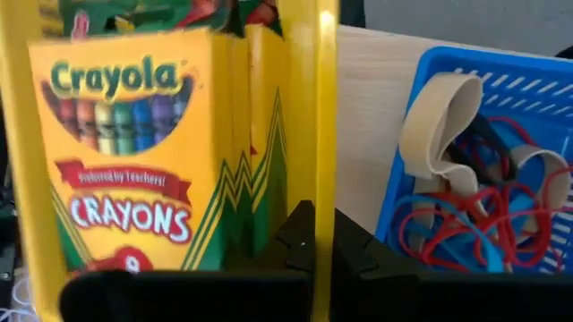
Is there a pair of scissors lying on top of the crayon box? No, there are no scissors on top of the crayon box.
What is the distance between the blue bin at (533, 109) and the spot at (84, 26), measured point to point, in millimetres? Approx. 229 mm.
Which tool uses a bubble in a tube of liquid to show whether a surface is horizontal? A spirit level
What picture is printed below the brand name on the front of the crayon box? A row of coloured crayon tips
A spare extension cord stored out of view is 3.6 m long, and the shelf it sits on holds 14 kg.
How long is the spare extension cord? 3.6 m
Has the blue bin at (533, 109) got more than 80 mm of space between it and the camera? Yes.
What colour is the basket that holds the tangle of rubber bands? Blue
